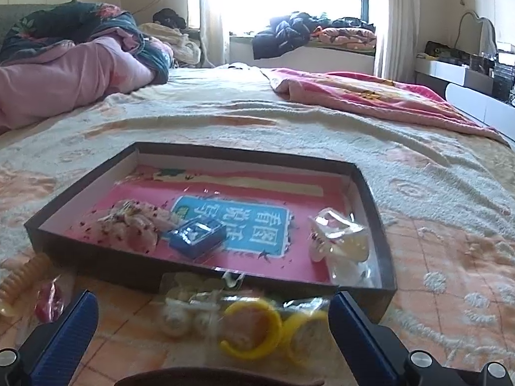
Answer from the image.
Sweeping sideways from the photo's centre, which direction gets you to the edge without ever passing the orange comb clip, right or left? Right.
If the image is split into two equal columns numbered 0 and 1 from the right, which holds the orange comb clip, column 0 or column 1? Column 1.
